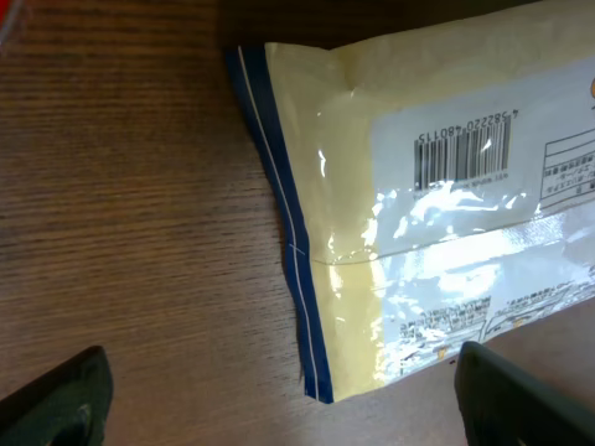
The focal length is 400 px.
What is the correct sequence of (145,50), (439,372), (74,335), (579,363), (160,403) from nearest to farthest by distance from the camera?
(145,50) < (74,335) < (160,403) < (439,372) < (579,363)

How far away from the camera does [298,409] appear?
0.177 metres

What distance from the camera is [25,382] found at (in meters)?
0.121

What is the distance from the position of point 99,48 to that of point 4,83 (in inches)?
0.84

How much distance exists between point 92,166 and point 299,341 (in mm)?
98

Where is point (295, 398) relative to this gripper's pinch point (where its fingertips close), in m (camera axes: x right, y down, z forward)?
(0.003, 0.042, 0.078)

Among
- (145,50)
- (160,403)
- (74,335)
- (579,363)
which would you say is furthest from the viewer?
(579,363)

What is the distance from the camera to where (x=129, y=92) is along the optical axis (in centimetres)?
9.3

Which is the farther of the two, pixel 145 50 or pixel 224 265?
pixel 224 265

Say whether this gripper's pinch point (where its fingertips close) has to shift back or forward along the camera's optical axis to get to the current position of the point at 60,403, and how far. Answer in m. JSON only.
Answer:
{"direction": "back", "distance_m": 0.022}

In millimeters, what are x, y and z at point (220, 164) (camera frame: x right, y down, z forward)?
(-21, -16, 110)

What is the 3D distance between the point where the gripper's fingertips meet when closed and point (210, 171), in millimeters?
54

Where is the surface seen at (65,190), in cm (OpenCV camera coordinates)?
(-5.8, -0.8, 9.9)

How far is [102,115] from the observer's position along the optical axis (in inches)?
3.69

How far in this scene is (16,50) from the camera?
0.082 metres

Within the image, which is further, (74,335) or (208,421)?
(208,421)

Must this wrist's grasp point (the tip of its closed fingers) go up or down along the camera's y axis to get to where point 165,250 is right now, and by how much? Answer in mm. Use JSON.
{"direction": "up", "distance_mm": 26}

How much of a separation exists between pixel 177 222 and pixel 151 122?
1.15 inches

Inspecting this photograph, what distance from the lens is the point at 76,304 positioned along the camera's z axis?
0.377 ft

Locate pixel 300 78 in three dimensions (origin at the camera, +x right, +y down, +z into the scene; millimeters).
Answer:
(1, -32, 90)

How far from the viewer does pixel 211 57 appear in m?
0.096

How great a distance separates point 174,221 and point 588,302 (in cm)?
22.6

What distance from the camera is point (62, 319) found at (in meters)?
0.116

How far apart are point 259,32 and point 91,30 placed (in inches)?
1.48

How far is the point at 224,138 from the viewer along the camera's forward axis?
0.350ft

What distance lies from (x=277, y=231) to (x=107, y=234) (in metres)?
0.049

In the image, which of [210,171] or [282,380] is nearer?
[210,171]
